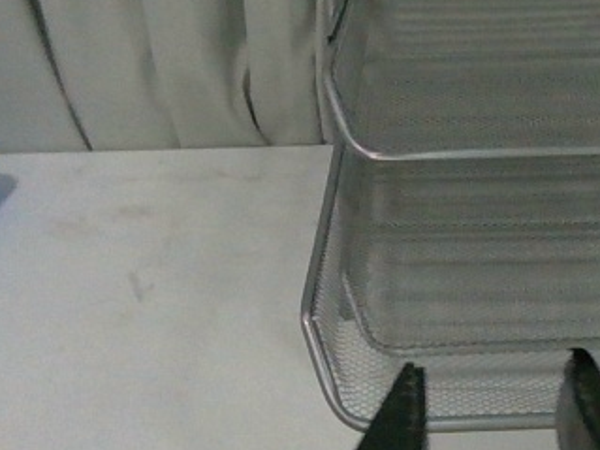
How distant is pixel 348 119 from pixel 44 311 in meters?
0.300

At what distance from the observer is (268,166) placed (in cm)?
72.6

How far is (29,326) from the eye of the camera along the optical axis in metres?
0.562

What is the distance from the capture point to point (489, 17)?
0.670 metres

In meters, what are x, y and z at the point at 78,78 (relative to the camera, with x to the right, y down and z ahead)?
(-0.204, -0.137, 0.725)

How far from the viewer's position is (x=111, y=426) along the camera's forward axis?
0.471 metres

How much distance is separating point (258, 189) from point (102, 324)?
0.201 m

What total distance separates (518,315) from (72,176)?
0.450 m

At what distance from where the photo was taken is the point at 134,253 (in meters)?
0.626

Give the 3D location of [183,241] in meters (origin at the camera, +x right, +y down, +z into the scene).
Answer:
(-0.093, 0.013, 0.632)

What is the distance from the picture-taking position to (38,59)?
718 millimetres

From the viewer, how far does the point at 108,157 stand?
77.1 cm

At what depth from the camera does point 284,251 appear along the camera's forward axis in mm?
606

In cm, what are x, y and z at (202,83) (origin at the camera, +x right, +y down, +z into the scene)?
(-8.8, -13.1, 70.6)

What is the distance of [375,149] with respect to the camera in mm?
386

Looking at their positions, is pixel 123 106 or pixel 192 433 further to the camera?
pixel 123 106

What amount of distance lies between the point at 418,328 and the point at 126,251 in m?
0.254

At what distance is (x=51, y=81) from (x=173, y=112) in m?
0.115

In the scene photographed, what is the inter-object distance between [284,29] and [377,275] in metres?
0.241

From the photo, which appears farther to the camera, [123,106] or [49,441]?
[123,106]
